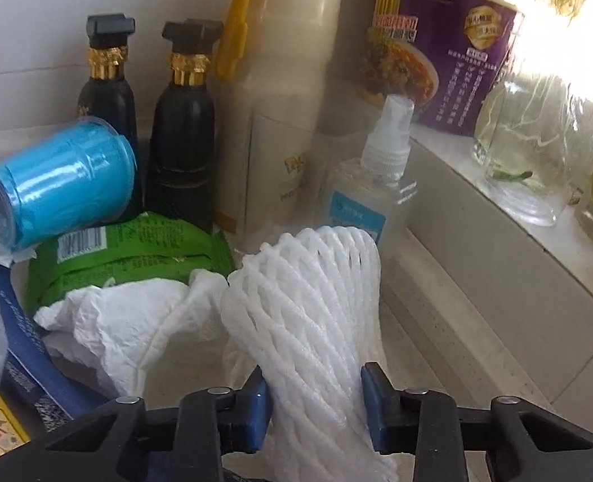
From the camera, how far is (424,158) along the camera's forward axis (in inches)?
9.42

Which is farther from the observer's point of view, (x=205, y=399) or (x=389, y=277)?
(x=389, y=277)

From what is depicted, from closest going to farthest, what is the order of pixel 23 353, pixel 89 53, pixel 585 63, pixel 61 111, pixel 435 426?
pixel 435 426
pixel 23 353
pixel 585 63
pixel 89 53
pixel 61 111

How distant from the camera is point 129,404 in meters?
0.084

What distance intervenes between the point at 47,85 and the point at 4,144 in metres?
0.058

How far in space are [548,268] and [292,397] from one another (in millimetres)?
131

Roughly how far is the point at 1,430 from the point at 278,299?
0.442ft

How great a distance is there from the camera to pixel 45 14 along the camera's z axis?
24.0 centimetres

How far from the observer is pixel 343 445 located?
0.109 m

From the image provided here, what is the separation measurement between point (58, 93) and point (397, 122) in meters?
0.259

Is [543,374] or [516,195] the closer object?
[543,374]

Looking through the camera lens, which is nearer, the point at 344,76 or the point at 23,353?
the point at 23,353

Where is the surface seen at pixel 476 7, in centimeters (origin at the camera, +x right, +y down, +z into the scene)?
(11.2, -15.3, 22.2)

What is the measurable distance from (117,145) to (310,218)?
0.444ft

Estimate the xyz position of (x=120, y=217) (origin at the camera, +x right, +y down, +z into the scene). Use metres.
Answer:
(-0.116, -0.017, 0.259)

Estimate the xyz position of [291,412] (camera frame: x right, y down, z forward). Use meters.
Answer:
(-0.002, 0.049, 0.113)

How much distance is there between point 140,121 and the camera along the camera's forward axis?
0.306m

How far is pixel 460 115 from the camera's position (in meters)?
0.271

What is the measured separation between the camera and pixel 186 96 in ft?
0.811

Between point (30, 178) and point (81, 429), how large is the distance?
17.1 centimetres

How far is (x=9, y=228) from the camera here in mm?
188

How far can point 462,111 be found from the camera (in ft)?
0.881

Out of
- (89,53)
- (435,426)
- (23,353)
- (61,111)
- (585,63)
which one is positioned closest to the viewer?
(435,426)
